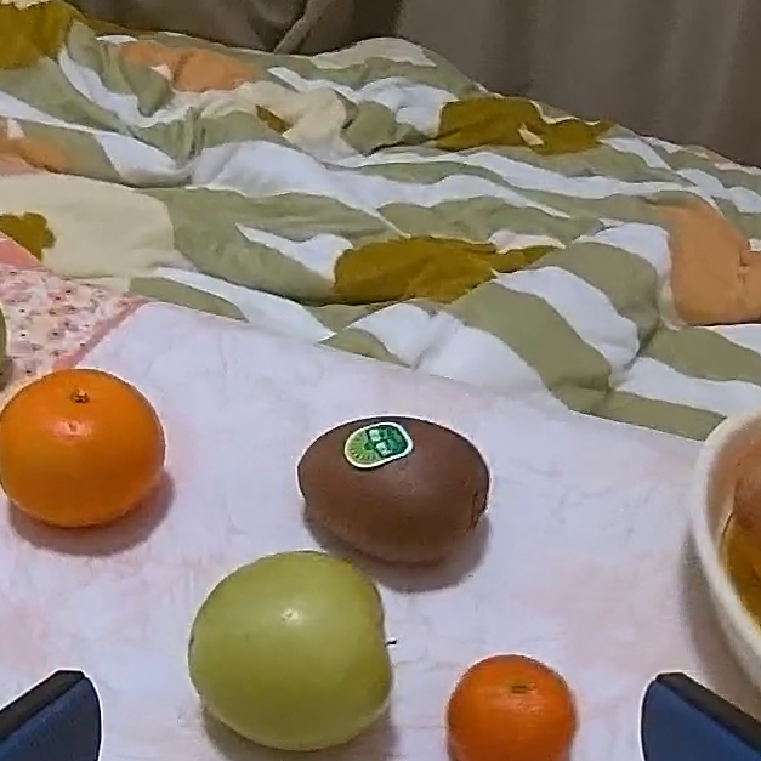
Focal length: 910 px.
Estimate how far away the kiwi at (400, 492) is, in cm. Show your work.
Physical size ≈ 6.3 cm
Endpoints: (299, 465), (484, 515)
Size in pixels = sqrt((484 - 299)^2 + (515 - 465)^2) = 192 px
Depth = focal length * physical size / size in pixels = 910 * 6.3 / 192 = 29.9 cm
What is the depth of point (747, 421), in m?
0.326
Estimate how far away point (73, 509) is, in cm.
28.4
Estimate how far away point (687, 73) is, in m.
1.269
